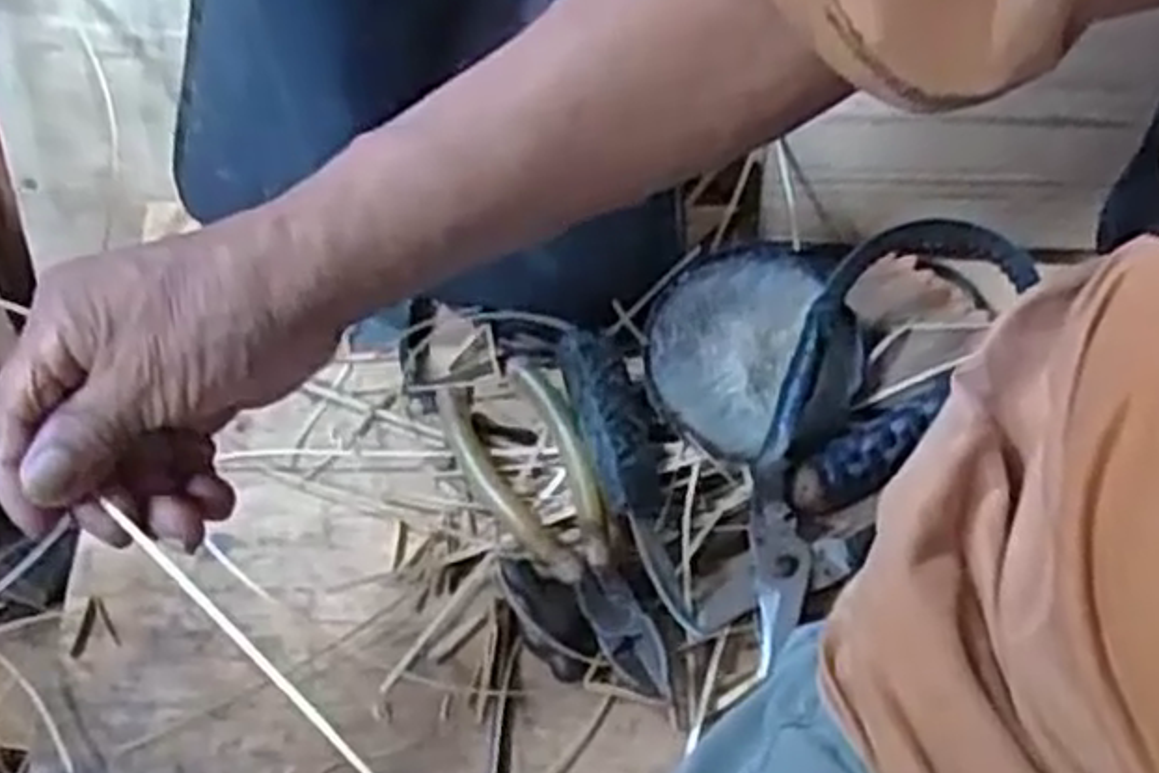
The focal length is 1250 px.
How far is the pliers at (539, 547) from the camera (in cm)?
52.0
